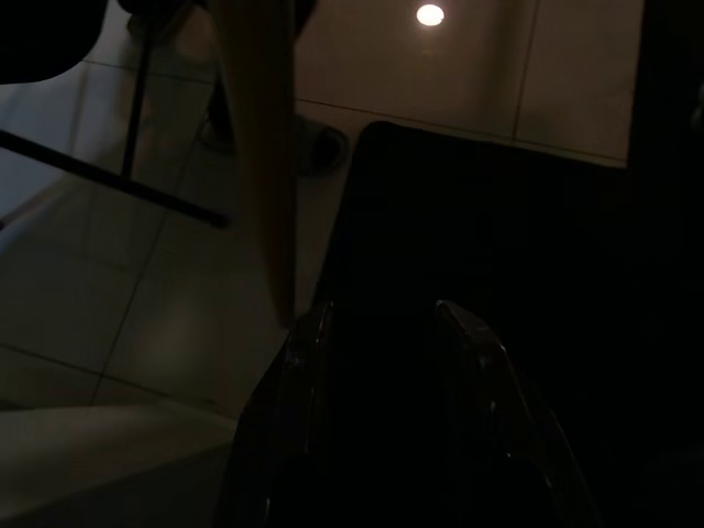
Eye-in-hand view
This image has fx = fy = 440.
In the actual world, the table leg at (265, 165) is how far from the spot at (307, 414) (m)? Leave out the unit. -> 0.310
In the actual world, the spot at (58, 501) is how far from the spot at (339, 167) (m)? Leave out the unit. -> 0.692
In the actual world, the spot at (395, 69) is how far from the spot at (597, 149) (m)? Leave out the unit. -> 0.423
